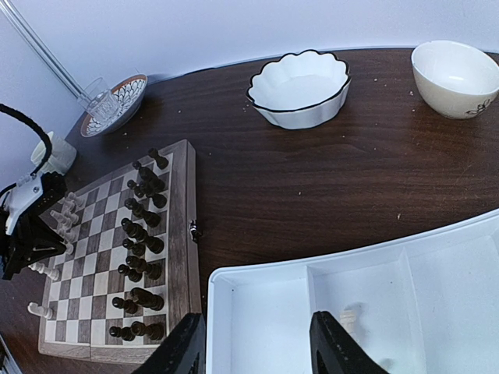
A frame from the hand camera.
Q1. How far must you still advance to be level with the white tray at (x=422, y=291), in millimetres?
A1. 65 mm

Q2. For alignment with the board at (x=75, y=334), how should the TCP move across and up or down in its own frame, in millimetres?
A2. 226 mm left, 183 mm down

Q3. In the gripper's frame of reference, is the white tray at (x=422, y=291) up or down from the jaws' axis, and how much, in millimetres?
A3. 67 mm down

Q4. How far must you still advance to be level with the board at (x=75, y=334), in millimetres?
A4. 84 mm

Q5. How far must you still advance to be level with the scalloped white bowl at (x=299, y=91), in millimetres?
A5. 328 mm

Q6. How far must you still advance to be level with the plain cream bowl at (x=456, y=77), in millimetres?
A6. 229 mm

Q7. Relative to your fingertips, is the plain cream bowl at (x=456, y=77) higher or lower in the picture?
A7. higher

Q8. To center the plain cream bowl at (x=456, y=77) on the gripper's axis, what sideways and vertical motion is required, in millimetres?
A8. 264 mm right, 114 mm up

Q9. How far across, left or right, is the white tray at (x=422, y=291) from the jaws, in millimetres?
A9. 140 mm right

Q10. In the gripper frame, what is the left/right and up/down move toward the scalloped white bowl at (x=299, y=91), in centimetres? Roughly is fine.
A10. 6 cm right, 7 cm up

